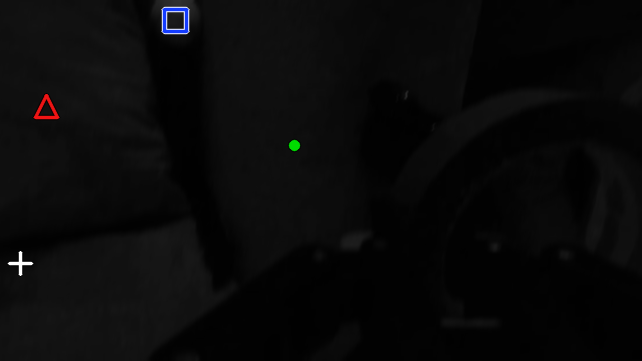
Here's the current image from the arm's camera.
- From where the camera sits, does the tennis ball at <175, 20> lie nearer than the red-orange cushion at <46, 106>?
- No.
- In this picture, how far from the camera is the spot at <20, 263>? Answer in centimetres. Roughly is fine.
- 47 cm.
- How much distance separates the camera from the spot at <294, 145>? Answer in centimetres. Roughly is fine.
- 45 cm.
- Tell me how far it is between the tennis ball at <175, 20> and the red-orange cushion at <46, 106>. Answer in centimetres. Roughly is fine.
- 18 cm.
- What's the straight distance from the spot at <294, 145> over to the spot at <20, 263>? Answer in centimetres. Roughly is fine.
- 33 cm.
